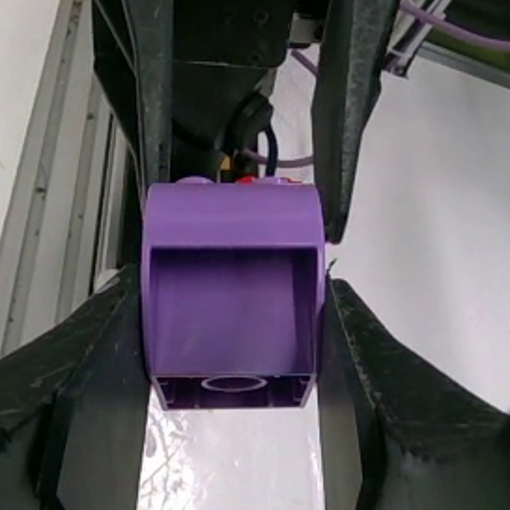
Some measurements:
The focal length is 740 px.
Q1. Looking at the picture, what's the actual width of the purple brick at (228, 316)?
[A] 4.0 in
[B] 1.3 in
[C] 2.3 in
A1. B

